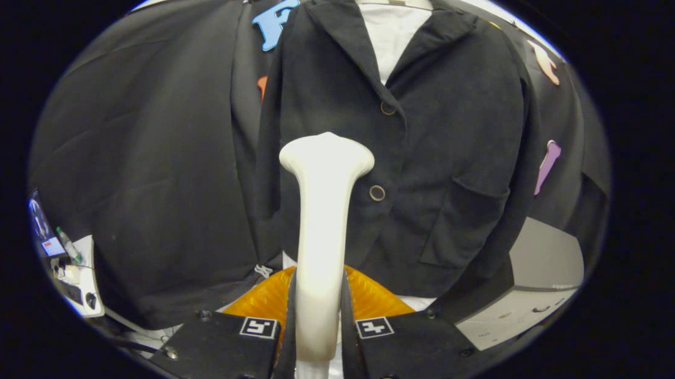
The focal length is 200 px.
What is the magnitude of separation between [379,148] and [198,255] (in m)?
1.11

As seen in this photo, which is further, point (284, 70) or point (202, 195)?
point (202, 195)

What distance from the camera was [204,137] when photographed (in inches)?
26.40

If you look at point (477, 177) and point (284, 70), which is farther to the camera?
point (284, 70)

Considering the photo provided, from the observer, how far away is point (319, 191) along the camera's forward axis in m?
0.14

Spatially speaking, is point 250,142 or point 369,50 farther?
point 250,142

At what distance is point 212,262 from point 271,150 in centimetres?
103.2

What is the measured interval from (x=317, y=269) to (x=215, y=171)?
0.87 metres

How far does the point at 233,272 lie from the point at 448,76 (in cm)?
147.0

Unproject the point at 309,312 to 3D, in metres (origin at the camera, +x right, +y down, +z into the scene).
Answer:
(-0.015, 0.085, 0.095)

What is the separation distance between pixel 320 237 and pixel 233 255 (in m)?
1.19

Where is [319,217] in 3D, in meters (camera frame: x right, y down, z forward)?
(-0.012, 0.022, 0.132)

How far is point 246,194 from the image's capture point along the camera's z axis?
38.51 inches

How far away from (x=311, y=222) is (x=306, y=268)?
0.120 feet

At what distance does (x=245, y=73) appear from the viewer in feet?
2.16

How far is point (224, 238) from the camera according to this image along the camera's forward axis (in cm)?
94.7

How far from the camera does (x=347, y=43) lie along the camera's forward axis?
0.19m

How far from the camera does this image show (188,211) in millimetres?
719

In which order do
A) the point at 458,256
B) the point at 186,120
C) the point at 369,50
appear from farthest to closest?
the point at 186,120, the point at 458,256, the point at 369,50

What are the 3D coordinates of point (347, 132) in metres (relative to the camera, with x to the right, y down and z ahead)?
(0.015, -0.086, 0.249)

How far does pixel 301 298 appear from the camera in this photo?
0.10 metres

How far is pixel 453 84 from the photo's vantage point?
6.96 inches

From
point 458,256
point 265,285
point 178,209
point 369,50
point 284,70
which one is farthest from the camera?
point 178,209
